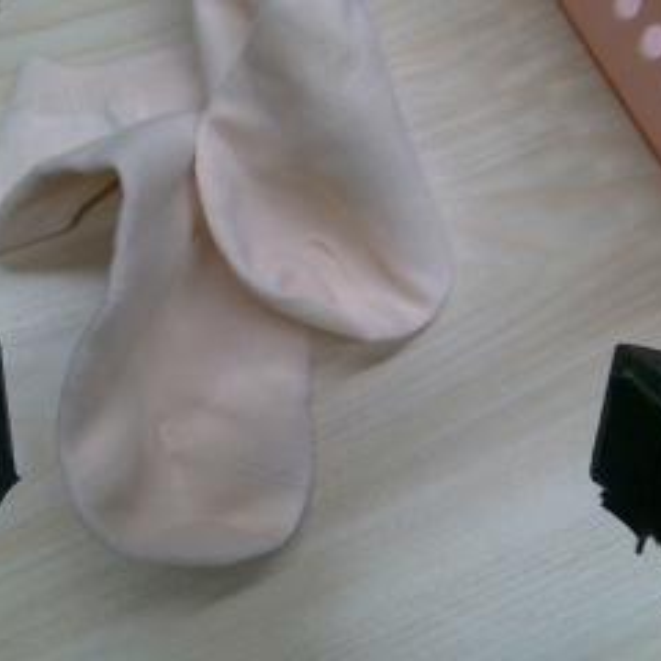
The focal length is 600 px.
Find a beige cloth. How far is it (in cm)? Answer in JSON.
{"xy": [238, 130], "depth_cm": 16.9}
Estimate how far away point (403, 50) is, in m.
0.20
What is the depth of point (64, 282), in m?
0.17
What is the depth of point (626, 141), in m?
0.19
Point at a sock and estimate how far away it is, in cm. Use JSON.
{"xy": [318, 205], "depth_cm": 17.5}
